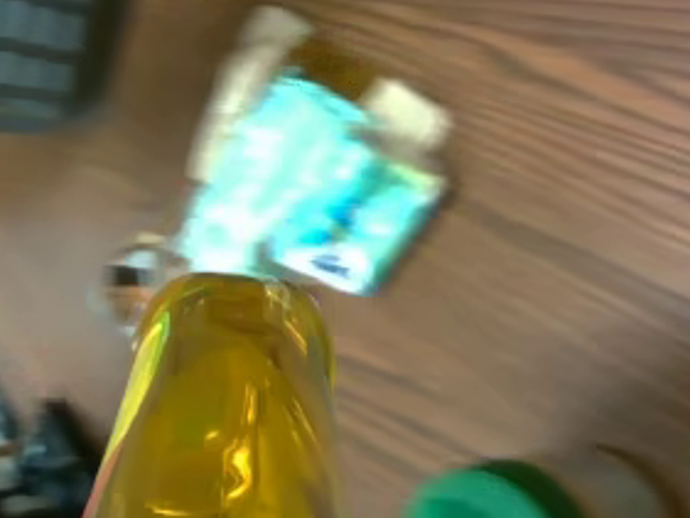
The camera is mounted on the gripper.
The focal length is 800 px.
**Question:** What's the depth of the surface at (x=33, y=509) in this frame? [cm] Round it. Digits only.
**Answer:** 50

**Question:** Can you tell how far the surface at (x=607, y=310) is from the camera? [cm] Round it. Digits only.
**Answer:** 34

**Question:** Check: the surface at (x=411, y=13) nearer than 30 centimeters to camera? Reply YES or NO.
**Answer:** NO

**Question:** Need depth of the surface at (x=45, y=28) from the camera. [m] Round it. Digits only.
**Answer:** 0.55

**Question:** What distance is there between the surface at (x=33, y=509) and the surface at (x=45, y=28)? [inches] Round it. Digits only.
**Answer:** 13

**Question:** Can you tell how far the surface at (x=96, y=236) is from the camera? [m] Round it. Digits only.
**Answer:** 0.62

